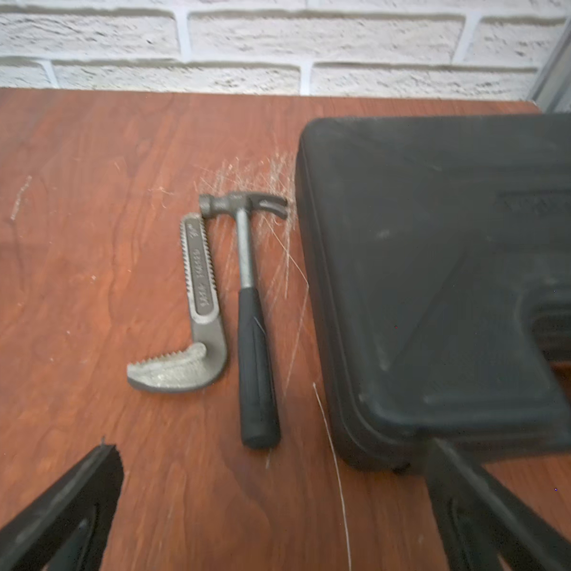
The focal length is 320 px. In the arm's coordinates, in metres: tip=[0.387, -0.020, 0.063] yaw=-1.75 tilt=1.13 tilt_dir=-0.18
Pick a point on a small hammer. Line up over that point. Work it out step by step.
Small hammer: pixel (260, 431)
Where the gripper would land: (276, 490)
Error right in the picture ≈ -0.007 m
Error up in the picture ≈ 0.020 m
Picture right, in the arm's axes = (cos(yaw), sin(yaw)) = (cos(-1.75), sin(-1.75)) = (-0.178, -0.984)
Picture up, in the arm's axes = (-sin(yaw), cos(yaw)) = (0.984, -0.178)
Move = error right × picture right + error up × picture up = -0.007 × (-0.178, -0.984) + 0.020 × (0.984, -0.178) = (0.021, 0.003) m
Target = tip + move = (0.387, -0.020) + (0.021, 0.003) = (0.408, -0.017) m
Length of the move = √(0.021² + 0.003²) = 0.021 m
Lined up already (within 0.02 m)? 0.021 ≥ 0.02, so no
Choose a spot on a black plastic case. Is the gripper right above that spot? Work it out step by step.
Black plastic case: pixel (511, 242)
Where the gripper would land: (276, 490)
Error right in the picture ≈ 0.104 m
Error up in the picture ≈ 0.083 m
Picture right, in the arm's axes = (cos(yaw), sin(yaw)) = (cos(-1.75), sin(-1.75)) = (-0.178, -0.984)
Picture up, in the arm's axes = (-sin(yaw), cos(yaw)) = (0.984, -0.178)
Move = error right × picture right + error up × picture up = 0.104 × (-0.178, -0.984) + 0.083 × (0.984, -0.178) = (0.063, -0.117) m
Target = tip + move = (0.387, -0.020) + (0.063, -0.117) = (0.450, -0.137) m
Length of the move = √(0.063² + (-0.117)²) = 0.133 m
Lined up (within 0.02 m)? 0.133 ≥ 0.02, so no
